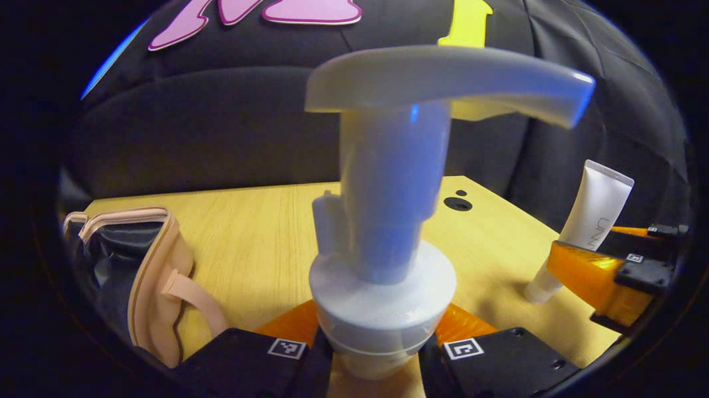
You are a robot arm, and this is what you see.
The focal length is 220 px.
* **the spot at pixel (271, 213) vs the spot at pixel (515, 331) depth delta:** 259mm
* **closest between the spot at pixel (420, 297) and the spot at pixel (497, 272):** the spot at pixel (420, 297)
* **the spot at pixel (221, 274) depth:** 196mm
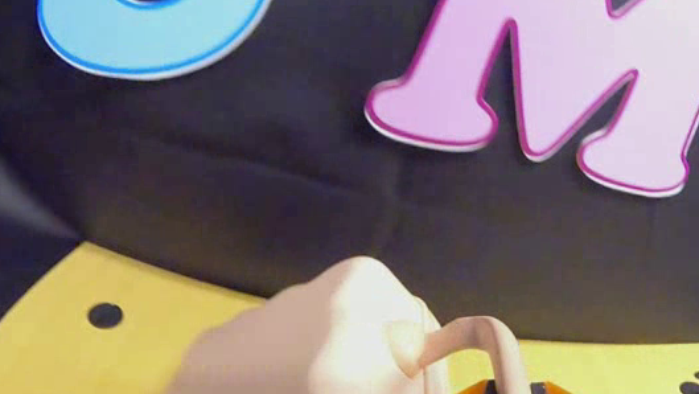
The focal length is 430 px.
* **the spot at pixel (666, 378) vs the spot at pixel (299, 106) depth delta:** 95mm
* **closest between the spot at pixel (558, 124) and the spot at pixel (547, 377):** the spot at pixel (558, 124)
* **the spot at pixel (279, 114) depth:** 394mm
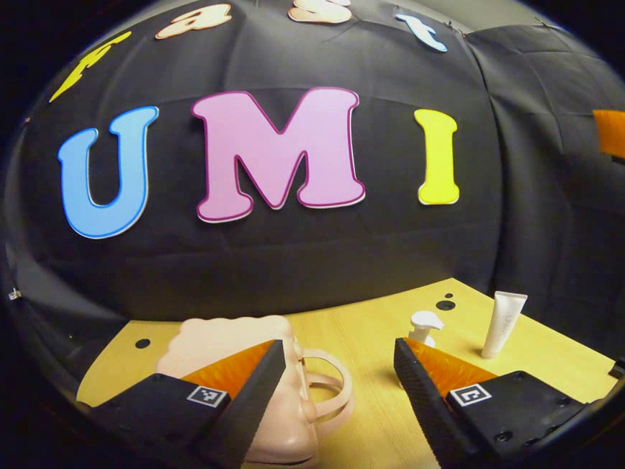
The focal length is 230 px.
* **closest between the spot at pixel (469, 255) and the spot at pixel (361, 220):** the spot at pixel (361, 220)
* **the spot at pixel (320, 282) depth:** 576mm
